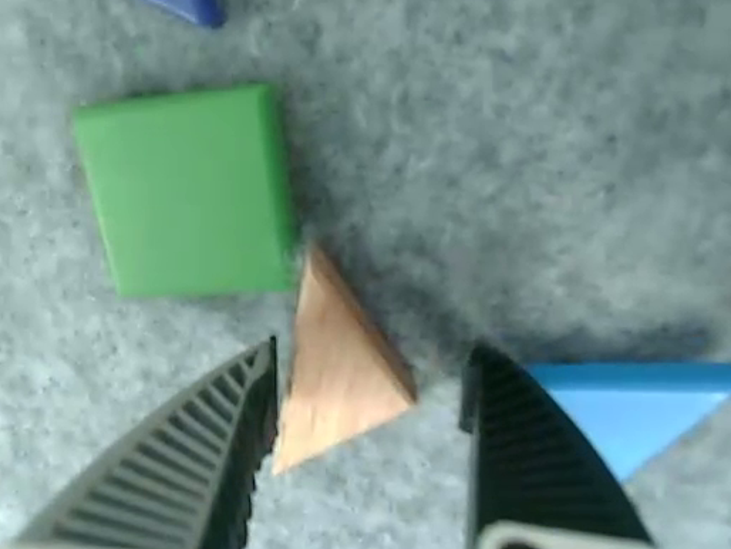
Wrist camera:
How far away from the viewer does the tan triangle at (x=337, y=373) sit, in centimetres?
Its depth is about 10.9 cm.
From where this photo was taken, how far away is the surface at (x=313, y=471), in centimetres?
The camera is 12.8 cm from the surface at (x=313, y=471).
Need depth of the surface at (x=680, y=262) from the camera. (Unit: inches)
About 4.0 in from the camera.
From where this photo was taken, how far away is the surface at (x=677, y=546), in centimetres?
About 12.5 cm from the camera.
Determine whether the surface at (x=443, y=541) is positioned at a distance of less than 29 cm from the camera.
Yes.
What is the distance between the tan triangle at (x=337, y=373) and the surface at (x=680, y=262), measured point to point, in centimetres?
Best guess: 5.7 cm.
